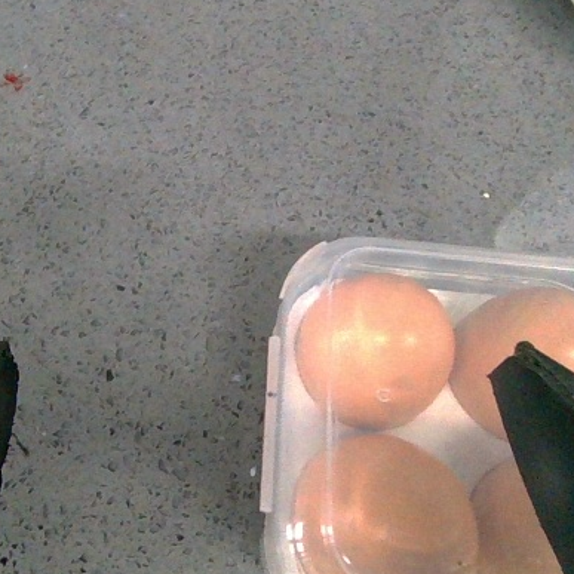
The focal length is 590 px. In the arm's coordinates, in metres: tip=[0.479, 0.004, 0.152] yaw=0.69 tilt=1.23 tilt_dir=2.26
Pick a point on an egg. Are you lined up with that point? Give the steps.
Egg: pixel (374, 335)
Where the gripper would land if lowered straight down: (222, 521)
Error right in the picture ~ 0.034 m
Error up in the picture ~ 0.027 m
Picture right, in the arm's axes = (cos(yaw), sin(yaw)) = (cos(0.69), sin(0.69)) = (0.771, 0.637)
Picture up, in the arm's axes = (-sin(yaw), cos(yaw)) = (-0.637, 0.771)
Move = error right * picture right + error up * picture up = 0.034 * (0.771, 0.637) + 0.027 * (-0.637, 0.771) = (0.009, 0.042) m
New position = tip + move = (0.479, 0.004) + (0.009, 0.042) = (0.488, 0.046) m
Distance to move = sqrt(0.009**2 + 0.042**2) = 0.043 m
Lined up (within 0.02 m)? 0.043 >= 0.02, so no
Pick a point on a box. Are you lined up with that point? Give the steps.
Box: pixel (328, 264)
Where the gripper would land if lowered straight down: (222, 521)
Error right in the picture ~ 0.025 m
Error up in the picture ~ 0.048 m
Picture right, in the arm's axes = (cos(yaw), sin(yaw)) = (cos(0.69), sin(0.69)) = (0.771, 0.637)
Picture up, in the arm's axes = (-sin(yaw), cos(yaw)) = (-0.637, 0.771)
Move = error right * picture right + error up * picture up = 0.025 * (0.771, 0.637) + 0.048 * (-0.637, 0.771) = (-0.011, 0.053) m
New position = tip + move = (0.479, 0.004) + (-0.011, 0.053) = (0.468, 0.057) m
Distance to move = sqrt((-0.011)**2 + 0.053**2) = 0.054 m
Lined up (within 0.02 m)? 0.054 >= 0.02, so no
